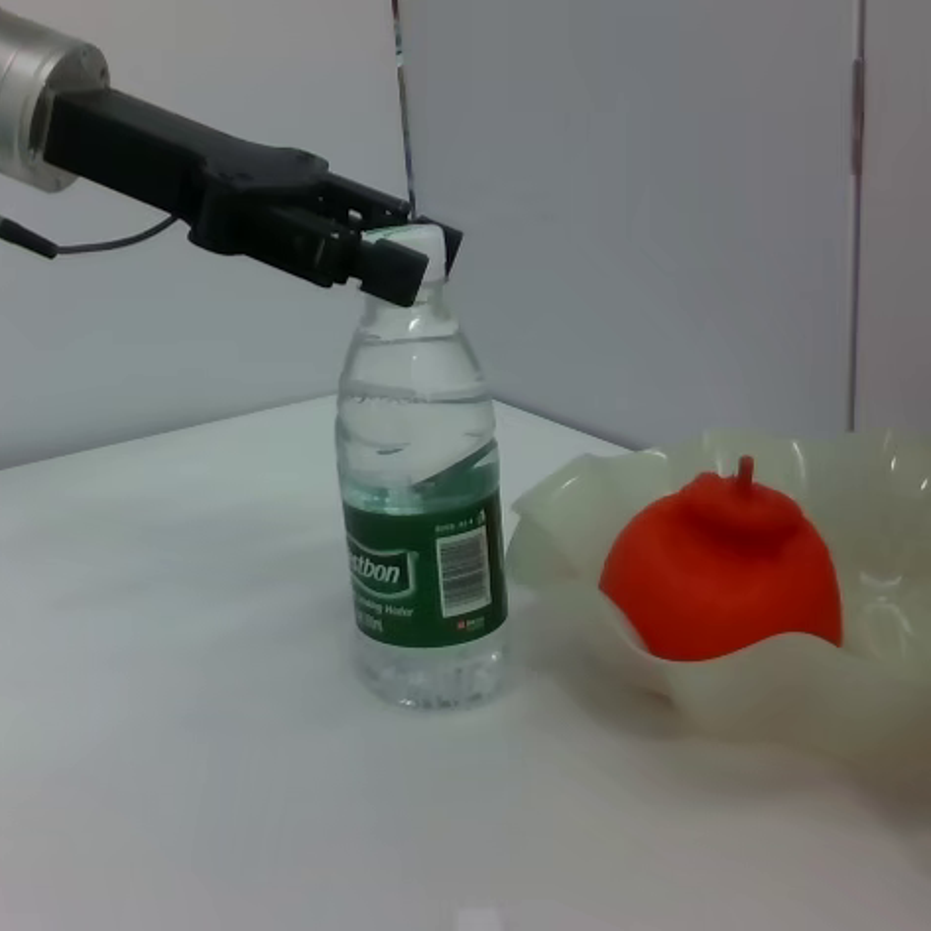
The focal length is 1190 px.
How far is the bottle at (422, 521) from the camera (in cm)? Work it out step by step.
True span ≈ 17.5 cm
Endpoints: (399, 228), (438, 707)
Span in the image = √((438 - 399)² + (707 - 228)²) = 481 px
Depth = focal length · true span / span in the image = 1190 · 17.5 / 481 = 43.3 cm
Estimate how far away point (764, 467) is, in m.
0.525
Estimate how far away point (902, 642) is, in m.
0.454
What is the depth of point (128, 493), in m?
0.728
